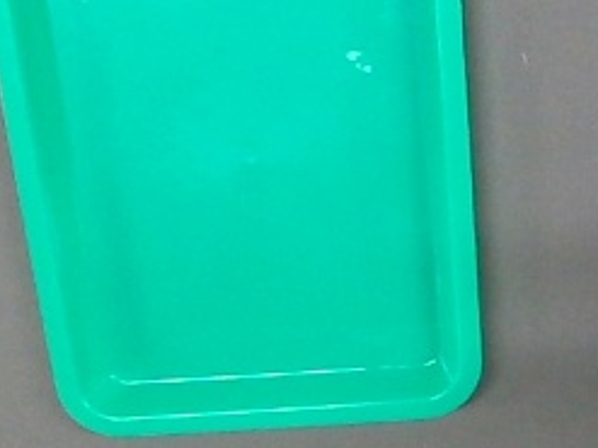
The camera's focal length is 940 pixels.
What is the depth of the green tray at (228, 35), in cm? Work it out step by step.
Physical span ≈ 26.3 cm
Opposite edges: (14, 163), (468, 125)
Span in the image = sqrt((468 - 14)^2 + (163 - 125)^2) = 456 px
Distance = focal length * physical span / span in the image = 940 * 26.3 / 456 = 54.2 cm
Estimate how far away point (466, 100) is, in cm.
52.8
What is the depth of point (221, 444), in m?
0.618
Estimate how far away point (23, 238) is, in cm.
58.3
